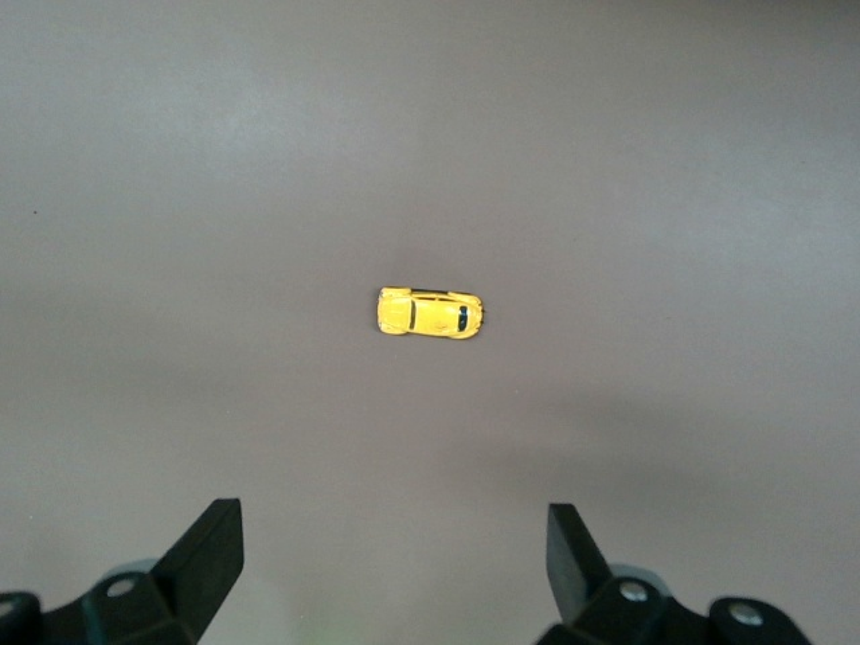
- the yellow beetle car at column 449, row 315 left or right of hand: right
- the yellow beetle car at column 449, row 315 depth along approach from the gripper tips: 355 millimeters
